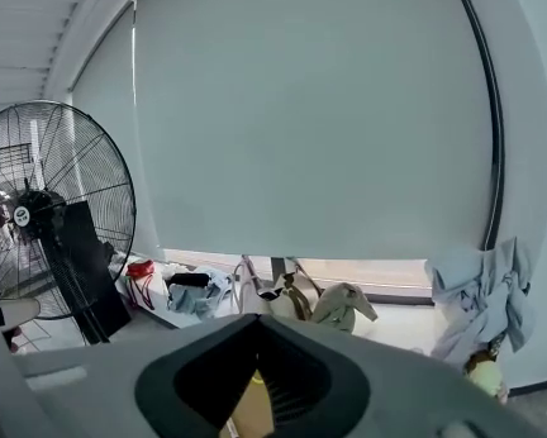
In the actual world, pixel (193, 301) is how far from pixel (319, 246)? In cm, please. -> Somewhere around 67.1 centimetres.
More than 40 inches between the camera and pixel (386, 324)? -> No
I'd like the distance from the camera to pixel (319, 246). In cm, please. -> Maybe 78.9 centimetres.
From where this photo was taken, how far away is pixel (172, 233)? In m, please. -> Depth: 1.070 metres.
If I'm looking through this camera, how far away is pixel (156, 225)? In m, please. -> 1.112 metres, roughly.
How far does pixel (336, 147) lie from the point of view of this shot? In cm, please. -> Roughly 65.6 centimetres from the viewpoint.
